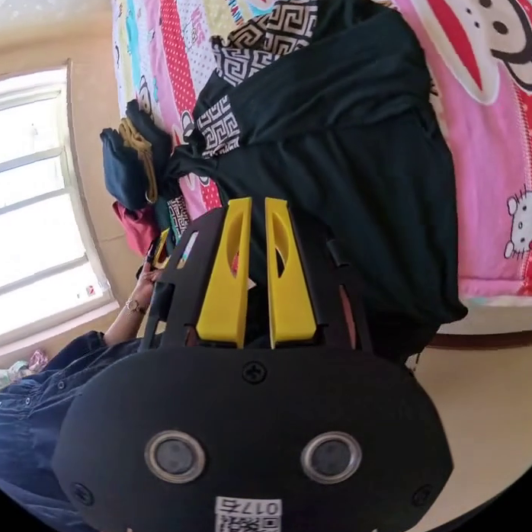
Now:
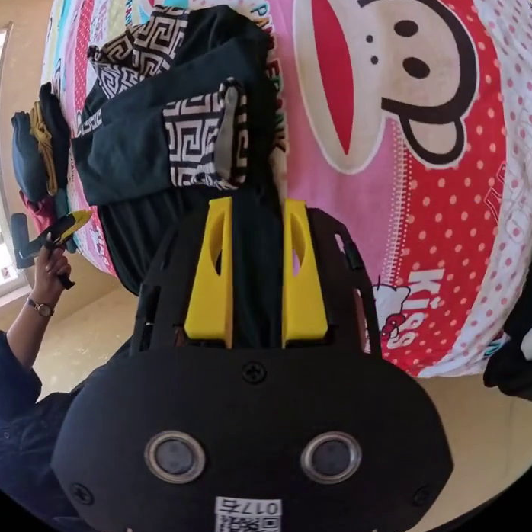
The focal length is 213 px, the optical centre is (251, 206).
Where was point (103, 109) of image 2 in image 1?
[230, 95]
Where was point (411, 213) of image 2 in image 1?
[530, 128]
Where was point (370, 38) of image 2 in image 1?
[468, 10]
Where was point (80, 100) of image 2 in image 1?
[186, 101]
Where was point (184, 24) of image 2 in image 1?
[314, 8]
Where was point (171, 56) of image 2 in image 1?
[307, 35]
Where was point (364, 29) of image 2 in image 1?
[463, 4]
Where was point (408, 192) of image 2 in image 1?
[524, 113]
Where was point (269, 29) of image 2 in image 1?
[395, 8]
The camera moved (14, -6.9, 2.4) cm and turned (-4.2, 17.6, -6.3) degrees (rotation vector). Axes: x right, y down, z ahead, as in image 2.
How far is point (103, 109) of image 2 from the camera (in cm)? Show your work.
Match in image 1: (230, 95)
Lens distortion: too large to triangulate
Estimated depth ≈ 29.8 cm
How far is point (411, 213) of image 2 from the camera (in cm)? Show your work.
Match in image 1: (530, 128)
Lens distortion: too large to triangulate
Estimated depth ≈ 15.3 cm
